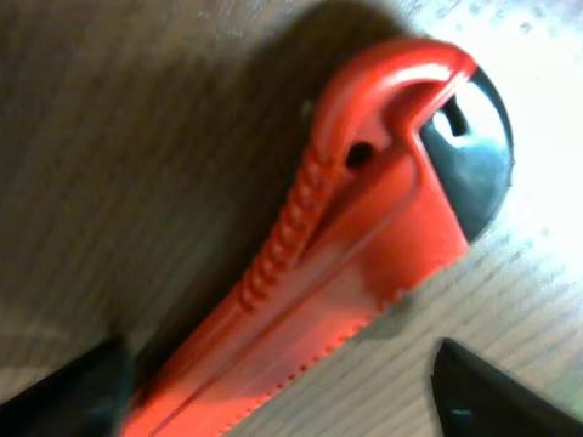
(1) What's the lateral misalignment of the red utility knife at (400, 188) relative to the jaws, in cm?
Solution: I'd say 2.0 cm right.
